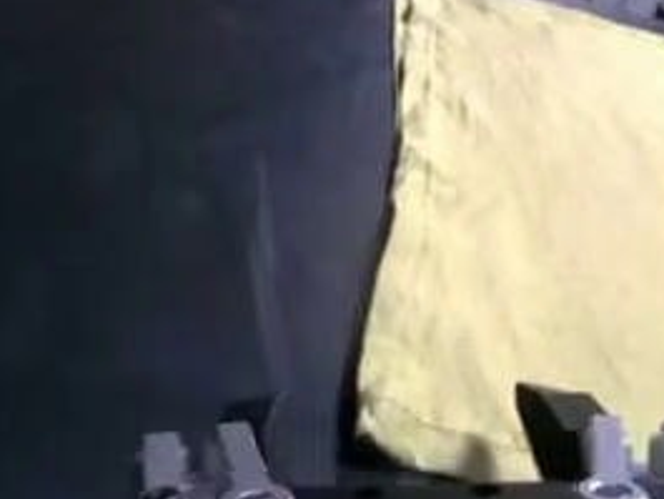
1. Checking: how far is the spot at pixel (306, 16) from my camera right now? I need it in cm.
49.3
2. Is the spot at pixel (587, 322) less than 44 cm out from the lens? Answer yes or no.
yes
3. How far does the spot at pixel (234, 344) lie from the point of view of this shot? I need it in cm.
25.9
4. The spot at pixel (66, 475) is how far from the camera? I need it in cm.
21.1
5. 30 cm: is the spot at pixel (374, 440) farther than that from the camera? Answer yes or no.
no
